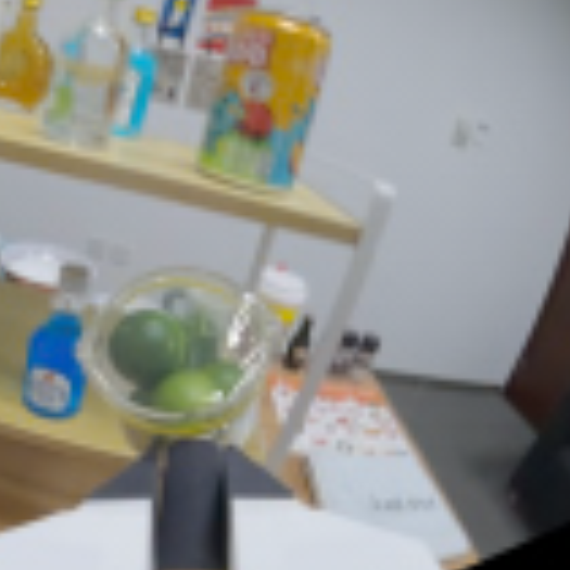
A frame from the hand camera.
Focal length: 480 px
The spot at pixel x=545, y=301 and the yellow pack seen at x=263, y=100 sit about 3.08 metres from each other.
The estimated depth of the spot at pixel x=442, y=415 from the camera is 2.44 metres.
The yellow pack seen at x=263, y=100 sits 0.22 metres from the camera.
